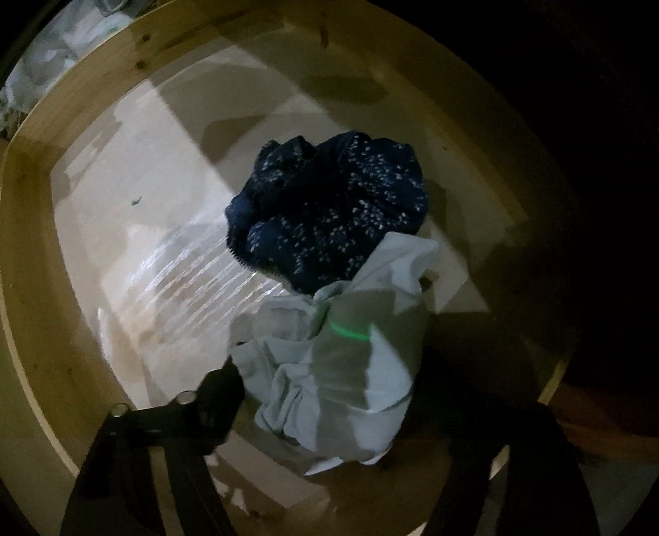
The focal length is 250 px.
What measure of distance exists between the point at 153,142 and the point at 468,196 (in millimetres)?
214

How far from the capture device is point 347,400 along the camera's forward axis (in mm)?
73

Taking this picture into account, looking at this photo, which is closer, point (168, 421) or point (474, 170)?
point (168, 421)

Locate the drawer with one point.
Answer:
[50,256]

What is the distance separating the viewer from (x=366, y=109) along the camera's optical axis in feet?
0.475

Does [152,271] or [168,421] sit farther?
[152,271]

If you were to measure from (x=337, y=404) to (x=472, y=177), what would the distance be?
15.8 centimetres

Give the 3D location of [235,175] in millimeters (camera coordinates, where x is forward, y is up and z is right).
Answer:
(130, 60, -53)

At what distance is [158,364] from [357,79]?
23.0cm

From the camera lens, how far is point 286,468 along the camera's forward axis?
115mm

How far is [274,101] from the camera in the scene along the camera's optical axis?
0.138 metres

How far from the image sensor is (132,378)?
11.0 cm

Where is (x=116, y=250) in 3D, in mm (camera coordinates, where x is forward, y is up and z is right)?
(115, 18, -130)

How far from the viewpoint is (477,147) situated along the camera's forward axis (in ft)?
0.453

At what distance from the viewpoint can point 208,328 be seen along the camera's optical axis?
4.75 inches

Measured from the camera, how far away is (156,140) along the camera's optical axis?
124mm

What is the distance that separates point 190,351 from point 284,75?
0.195 metres

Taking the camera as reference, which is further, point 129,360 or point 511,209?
point 511,209
